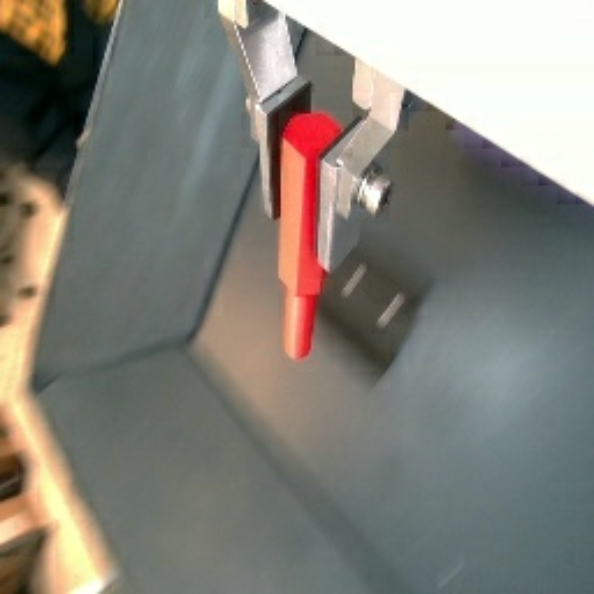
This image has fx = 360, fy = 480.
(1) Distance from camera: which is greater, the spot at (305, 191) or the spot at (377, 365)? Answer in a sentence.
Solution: Of the spot at (305, 191) and the spot at (377, 365), the one with the larger depth is the spot at (377, 365).
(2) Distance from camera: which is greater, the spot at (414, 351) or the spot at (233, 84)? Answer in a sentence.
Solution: Of the spot at (414, 351) and the spot at (233, 84), the one with the larger depth is the spot at (233, 84).
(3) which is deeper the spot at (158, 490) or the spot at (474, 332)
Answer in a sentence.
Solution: Depth comparison of the spot at (158, 490) and the spot at (474, 332): the farther is the spot at (158, 490).
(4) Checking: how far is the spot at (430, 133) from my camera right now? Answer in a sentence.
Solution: The photo places the spot at (430, 133) at a depth of 15.5 inches.
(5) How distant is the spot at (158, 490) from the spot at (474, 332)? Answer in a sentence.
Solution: The distance from the spot at (474, 332) to the spot at (158, 490) is 15.6 inches.
